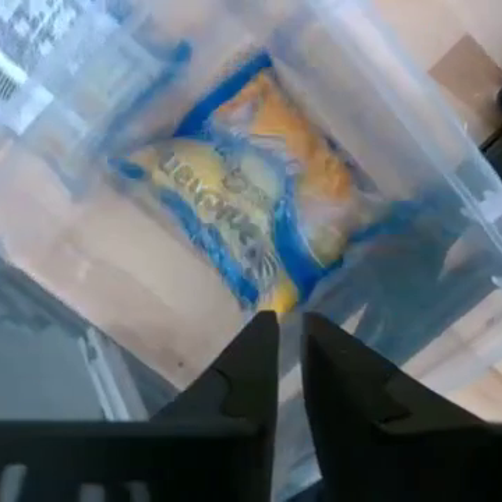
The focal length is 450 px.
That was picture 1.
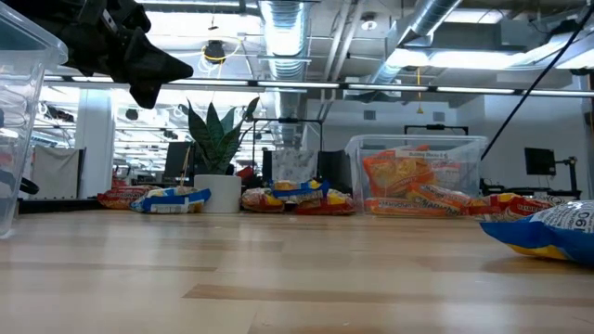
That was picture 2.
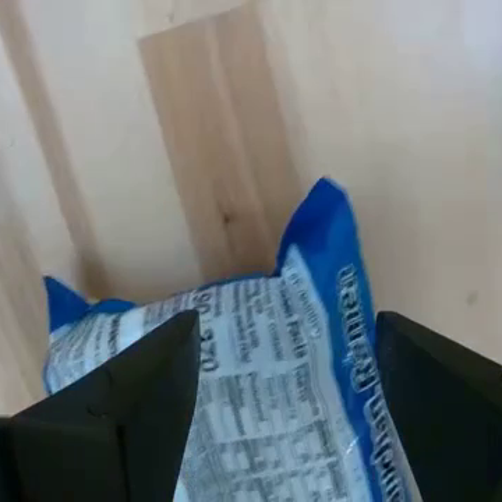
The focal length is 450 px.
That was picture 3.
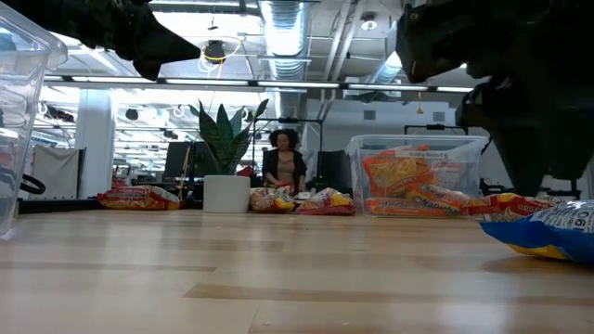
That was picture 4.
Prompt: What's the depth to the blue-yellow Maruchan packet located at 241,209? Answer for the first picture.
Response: The estimated depth of the blue-yellow Maruchan packet located at 241,209 from the camera is 30.0cm.

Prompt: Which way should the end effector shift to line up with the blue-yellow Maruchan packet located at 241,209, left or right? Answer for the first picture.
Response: Aligning the TCP with the blue-yellow Maruchan packet located at 241,209 requires a shift to the left.

